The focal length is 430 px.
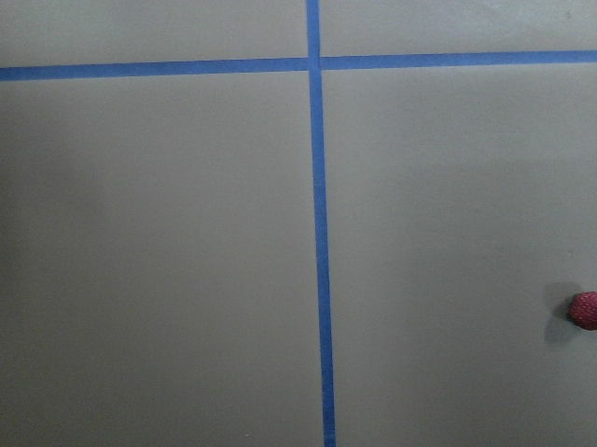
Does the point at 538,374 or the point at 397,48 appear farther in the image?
the point at 538,374

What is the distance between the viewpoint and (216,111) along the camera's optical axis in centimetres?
33.2

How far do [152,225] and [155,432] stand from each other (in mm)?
167

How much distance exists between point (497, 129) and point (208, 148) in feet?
0.752

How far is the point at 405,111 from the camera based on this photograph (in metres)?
0.341

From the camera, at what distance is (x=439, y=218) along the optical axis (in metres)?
0.349

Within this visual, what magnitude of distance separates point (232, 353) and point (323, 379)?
0.076 metres

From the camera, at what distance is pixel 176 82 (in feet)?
1.080

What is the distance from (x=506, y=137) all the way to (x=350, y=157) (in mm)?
128

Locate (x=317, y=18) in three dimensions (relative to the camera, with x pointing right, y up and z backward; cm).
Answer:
(1.4, 15.9, -33.2)

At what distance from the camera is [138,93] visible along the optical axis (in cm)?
32.8

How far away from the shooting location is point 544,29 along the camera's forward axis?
34.2 centimetres

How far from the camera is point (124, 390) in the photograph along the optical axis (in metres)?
0.344

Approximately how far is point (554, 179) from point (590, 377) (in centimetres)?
17.3

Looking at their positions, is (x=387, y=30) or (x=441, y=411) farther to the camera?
(x=441, y=411)

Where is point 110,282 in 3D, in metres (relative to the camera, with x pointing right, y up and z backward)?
(-0.147, -0.044, -0.337)

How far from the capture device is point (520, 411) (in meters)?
0.365

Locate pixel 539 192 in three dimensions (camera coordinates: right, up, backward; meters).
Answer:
(0.196, 0.027, -0.352)

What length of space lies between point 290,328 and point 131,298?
0.418 feet

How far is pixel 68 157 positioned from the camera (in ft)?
1.078

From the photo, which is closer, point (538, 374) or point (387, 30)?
point (387, 30)
